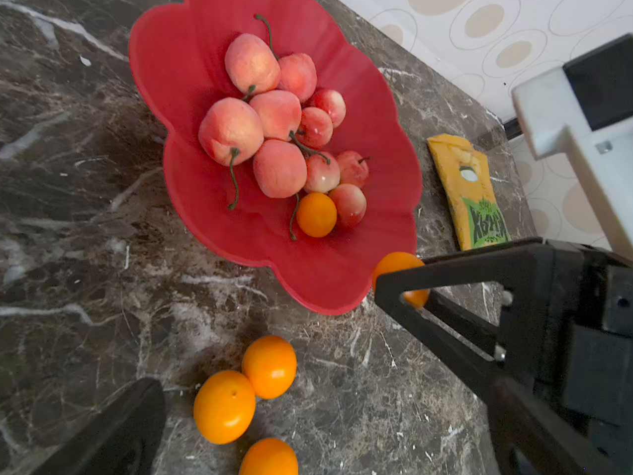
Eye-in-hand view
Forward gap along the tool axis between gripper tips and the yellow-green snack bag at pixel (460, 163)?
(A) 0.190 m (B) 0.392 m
(B) 0.392 m
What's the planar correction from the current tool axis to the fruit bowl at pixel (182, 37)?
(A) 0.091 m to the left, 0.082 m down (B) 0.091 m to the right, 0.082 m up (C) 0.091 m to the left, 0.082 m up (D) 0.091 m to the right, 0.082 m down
(C) 0.091 m to the left, 0.082 m up
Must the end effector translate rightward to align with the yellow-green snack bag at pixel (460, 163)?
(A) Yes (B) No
(A) Yes
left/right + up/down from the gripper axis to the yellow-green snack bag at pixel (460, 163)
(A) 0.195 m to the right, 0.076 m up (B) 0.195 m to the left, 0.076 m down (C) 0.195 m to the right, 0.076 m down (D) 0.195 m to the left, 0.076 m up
(C) 0.195 m to the right, 0.076 m down
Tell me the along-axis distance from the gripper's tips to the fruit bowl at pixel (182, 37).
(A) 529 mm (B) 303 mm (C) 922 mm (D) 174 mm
(D) 174 mm
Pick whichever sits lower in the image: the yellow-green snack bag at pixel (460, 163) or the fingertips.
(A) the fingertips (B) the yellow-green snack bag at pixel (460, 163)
(A) the fingertips
